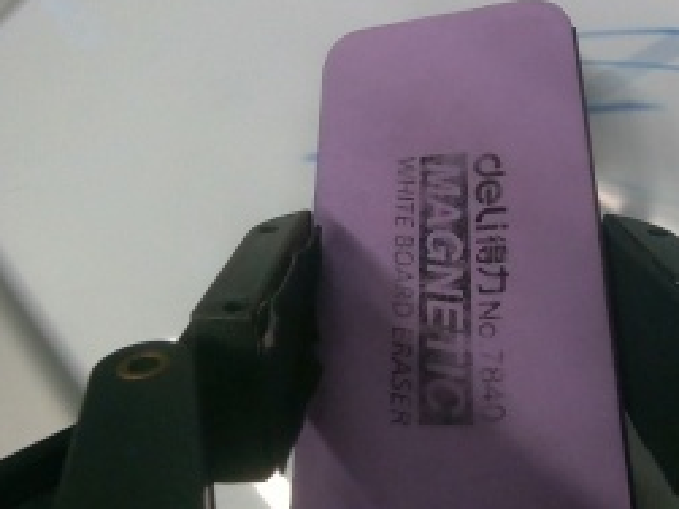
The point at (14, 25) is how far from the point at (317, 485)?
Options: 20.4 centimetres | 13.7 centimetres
20.4 centimetres
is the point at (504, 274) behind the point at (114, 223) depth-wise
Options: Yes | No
No
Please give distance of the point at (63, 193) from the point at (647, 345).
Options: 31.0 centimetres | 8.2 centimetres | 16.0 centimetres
16.0 centimetres
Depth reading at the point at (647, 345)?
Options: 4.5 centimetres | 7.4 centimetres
7.4 centimetres
